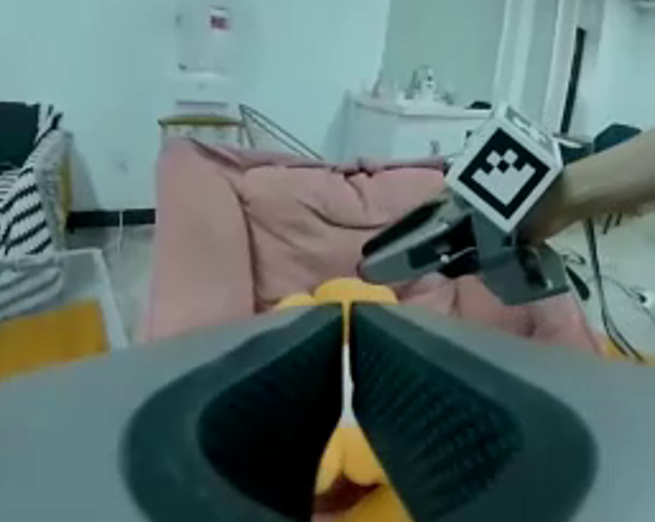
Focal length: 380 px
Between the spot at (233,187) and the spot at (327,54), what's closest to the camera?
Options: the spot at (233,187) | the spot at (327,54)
the spot at (233,187)

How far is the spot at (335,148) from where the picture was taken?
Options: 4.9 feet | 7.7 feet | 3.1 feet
7.7 feet

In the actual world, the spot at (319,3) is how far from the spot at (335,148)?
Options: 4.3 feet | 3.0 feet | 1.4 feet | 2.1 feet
3.0 feet

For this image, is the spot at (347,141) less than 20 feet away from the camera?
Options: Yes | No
Yes

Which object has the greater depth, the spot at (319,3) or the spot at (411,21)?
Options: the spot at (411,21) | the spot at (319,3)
the spot at (411,21)

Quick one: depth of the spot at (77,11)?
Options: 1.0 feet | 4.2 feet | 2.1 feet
4.2 feet

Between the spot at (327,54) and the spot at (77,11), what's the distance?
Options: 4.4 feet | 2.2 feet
4.4 feet

